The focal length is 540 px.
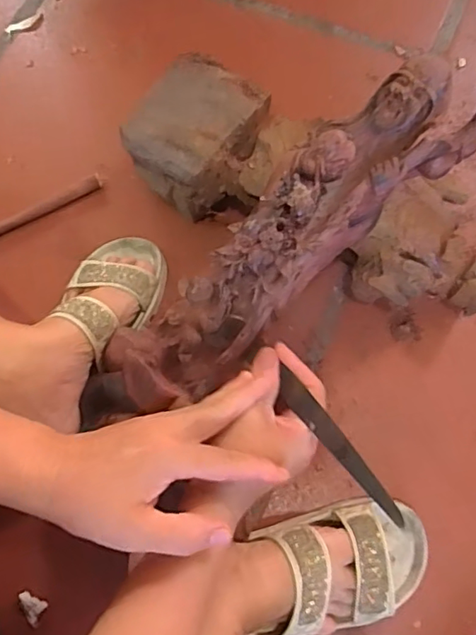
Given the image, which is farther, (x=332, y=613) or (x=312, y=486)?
(x=312, y=486)

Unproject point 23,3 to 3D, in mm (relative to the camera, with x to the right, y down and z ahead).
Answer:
(-289, -424, 685)

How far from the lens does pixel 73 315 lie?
1.538 feet

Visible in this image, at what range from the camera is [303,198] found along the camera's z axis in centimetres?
39.7

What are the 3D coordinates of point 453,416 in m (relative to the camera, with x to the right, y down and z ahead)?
(0.206, 0.093, 0.527)

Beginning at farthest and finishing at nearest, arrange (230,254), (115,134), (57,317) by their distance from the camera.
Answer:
(115,134)
(57,317)
(230,254)

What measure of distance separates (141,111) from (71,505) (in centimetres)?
37.0

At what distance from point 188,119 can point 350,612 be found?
45.6 cm

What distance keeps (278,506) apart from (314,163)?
31.4 centimetres

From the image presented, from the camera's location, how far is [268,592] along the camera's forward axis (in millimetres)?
404

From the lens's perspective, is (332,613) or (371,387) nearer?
(332,613)

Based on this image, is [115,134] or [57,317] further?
[115,134]

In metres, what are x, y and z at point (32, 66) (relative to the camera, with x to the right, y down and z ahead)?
(-0.262, -0.320, 0.654)

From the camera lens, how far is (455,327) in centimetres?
55.0

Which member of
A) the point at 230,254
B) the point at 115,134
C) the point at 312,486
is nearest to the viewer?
the point at 230,254

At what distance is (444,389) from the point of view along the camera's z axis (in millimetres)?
535

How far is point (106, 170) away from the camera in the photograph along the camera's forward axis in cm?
60.6

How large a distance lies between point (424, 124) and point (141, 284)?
28.7cm

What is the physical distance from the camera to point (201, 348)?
1.474ft

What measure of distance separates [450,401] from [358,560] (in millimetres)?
178

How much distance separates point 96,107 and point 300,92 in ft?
0.830

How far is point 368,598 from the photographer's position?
1.450 ft

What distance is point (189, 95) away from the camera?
523 millimetres
